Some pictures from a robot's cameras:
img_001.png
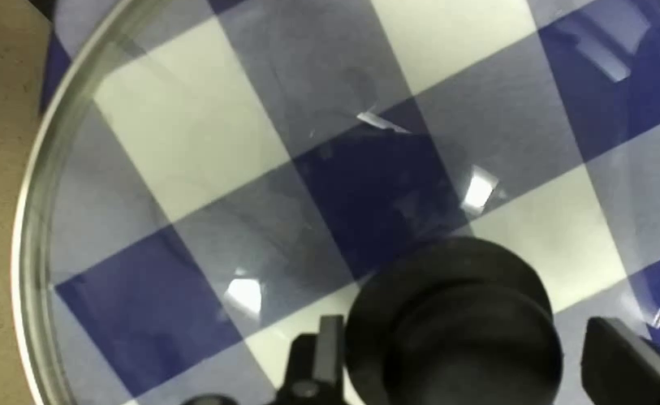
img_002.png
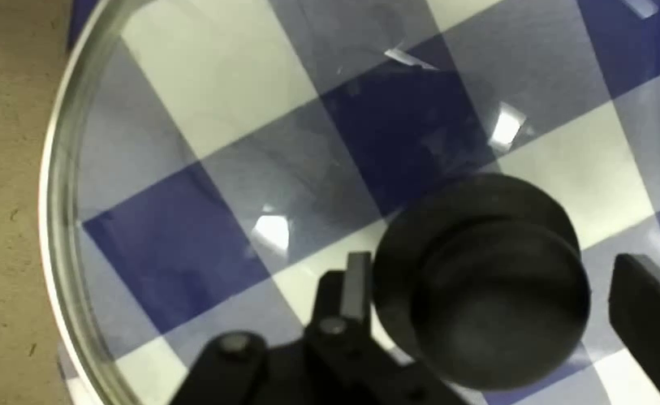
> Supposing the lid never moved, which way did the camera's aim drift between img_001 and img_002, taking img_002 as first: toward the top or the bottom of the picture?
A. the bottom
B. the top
B.
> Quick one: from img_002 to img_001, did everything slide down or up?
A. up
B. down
B.
